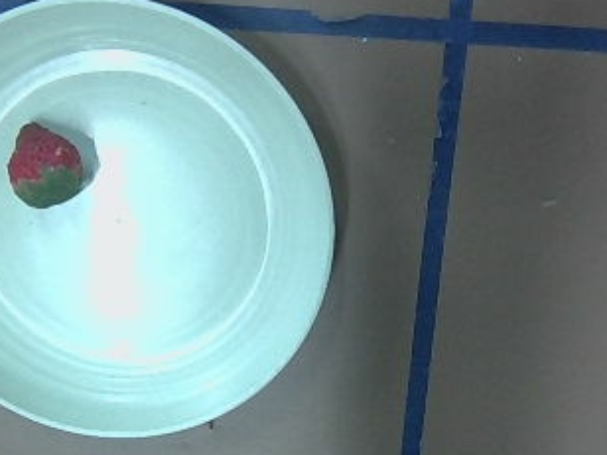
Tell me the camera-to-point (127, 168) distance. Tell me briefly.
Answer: Looking through the camera, point (127, 168) is about 0.420 m away.
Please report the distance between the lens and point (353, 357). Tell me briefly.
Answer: Seen from the camera, point (353, 357) lies at a depth of 0.446 m.
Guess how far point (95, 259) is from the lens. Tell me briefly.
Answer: Point (95, 259) is at a depth of 0.429 m.
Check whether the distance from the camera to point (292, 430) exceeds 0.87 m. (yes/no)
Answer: no
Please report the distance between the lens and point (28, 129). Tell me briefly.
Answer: The range from the camera to point (28, 129) is 0.404 m.
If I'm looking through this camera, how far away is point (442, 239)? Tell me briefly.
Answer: Measured from the camera, point (442, 239) is 0.432 m away.
